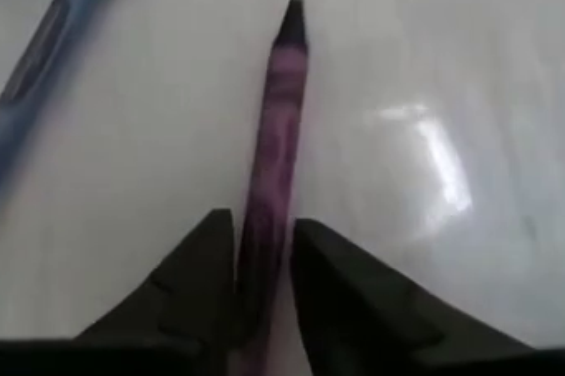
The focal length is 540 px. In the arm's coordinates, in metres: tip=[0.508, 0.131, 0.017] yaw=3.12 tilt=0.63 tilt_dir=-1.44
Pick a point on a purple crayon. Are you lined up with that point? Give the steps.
Purple crayon: pixel (270, 126)
Spot straight below the gripper: (273, 235)
Error right in the picture ≈ 0.001 m
Error up in the picture ≈ 0.016 m
Picture right, in the arm's axes = (cos(yaw), sin(yaw)) = (cos(3.12), sin(3.12)) = (-1.000, 0.022)
Picture up, in the arm's axes = (-sin(yaw), cos(yaw)) = (-0.022, -1.000)
Move = error right × picture right + error up × picture up = 0.001 × (-1.000, 0.022) + 0.016 × (-0.022, -1.000) = (-0.001, -0.016) m
New position = tip + move = (0.508, 0.131) + (-0.001, -0.016) = (0.507, 0.115) m
Distance to move = √((-0.001)² + (-0.016)²) = 0.016 m
Lined up (within 0.02 m)? 0.016 < 0.02, so yes
